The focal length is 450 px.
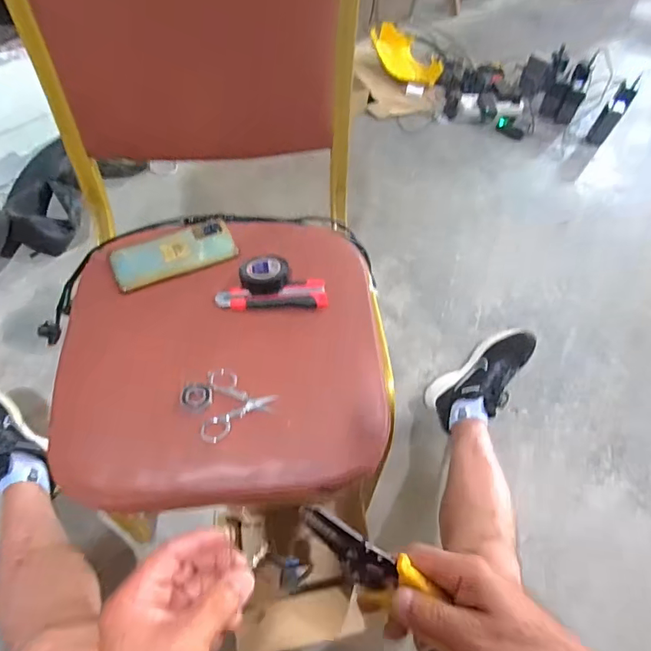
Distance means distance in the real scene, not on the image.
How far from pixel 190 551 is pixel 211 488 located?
16.4cm

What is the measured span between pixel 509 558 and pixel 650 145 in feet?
5.511

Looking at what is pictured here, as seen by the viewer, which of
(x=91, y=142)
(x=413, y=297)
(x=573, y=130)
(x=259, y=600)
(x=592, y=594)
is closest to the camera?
(x=91, y=142)

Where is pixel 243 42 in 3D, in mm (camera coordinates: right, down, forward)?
(-104, -357, 572)

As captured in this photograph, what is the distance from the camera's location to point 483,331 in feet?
3.581

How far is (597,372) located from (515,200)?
531 mm

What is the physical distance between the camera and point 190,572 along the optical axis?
1.088 feet

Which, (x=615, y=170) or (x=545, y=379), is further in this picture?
(x=615, y=170)

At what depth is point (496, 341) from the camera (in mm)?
907

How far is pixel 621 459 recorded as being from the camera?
0.953 metres

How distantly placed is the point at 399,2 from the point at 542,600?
1941mm

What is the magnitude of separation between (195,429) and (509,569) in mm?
452

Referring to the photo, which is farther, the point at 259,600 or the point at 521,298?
the point at 521,298

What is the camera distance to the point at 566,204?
4.185ft

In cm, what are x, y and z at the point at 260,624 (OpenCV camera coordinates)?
(-9.8, 45.0, 68.8)

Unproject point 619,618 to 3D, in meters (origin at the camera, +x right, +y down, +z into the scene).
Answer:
(0.514, 0.512, 0.792)

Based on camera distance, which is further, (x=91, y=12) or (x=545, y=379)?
(x=545, y=379)

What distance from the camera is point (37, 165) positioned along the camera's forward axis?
46.44 inches

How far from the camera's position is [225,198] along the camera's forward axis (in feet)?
4.266

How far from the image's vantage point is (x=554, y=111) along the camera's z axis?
4.957ft

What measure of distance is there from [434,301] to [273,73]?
70.7cm

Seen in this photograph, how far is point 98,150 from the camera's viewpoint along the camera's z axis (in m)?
0.614

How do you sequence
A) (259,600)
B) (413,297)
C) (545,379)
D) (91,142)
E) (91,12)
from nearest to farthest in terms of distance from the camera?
(91,12) < (91,142) < (259,600) < (545,379) < (413,297)
